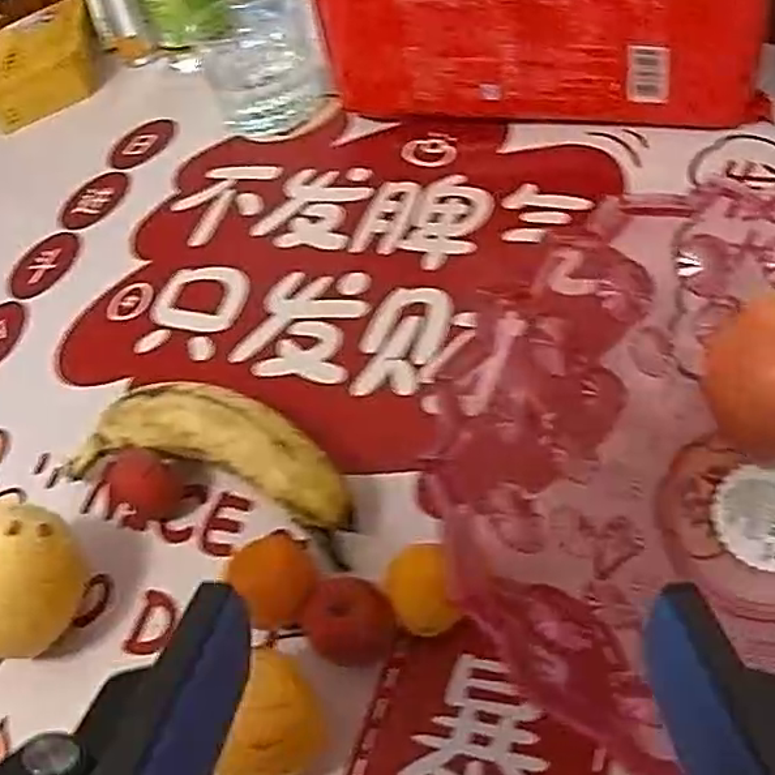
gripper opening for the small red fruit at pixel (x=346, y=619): 3.8 centimeters
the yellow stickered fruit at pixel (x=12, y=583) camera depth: 28.6 centimeters
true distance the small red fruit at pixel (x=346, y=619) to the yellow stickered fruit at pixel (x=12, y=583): 14.0 centimeters
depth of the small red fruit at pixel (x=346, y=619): 29.1 centimeters
